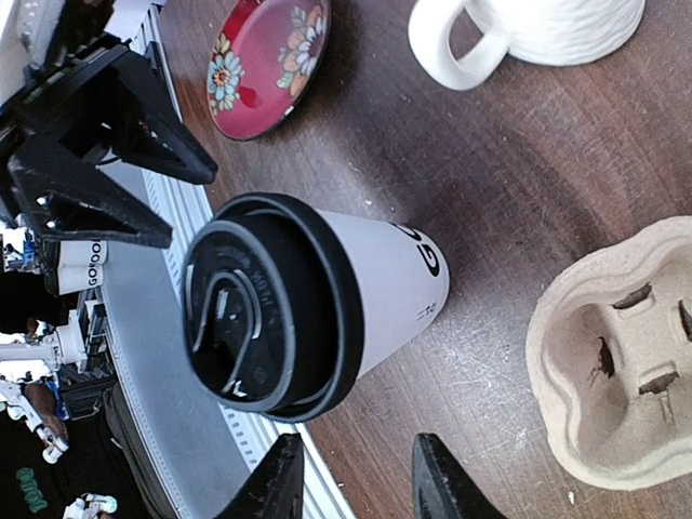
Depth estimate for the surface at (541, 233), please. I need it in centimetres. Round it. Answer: 17 centimetres
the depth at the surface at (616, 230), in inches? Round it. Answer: 6 inches
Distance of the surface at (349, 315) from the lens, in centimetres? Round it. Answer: 11 centimetres
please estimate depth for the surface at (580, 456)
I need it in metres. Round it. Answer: 0.12 metres
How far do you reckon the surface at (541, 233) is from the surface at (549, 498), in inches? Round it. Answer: 6 inches
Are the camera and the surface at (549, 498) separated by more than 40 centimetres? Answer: no
